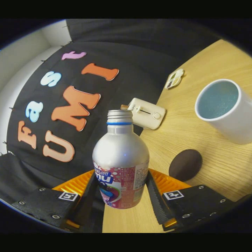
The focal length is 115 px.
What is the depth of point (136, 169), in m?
0.103
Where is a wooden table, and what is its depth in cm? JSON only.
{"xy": [205, 157], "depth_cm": 16.3}
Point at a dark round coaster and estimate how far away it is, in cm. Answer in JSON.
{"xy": [185, 164], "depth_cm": 21.1}
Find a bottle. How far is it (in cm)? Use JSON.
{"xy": [120, 164], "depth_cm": 9.9}
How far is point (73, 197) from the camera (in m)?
0.070
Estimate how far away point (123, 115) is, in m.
0.108
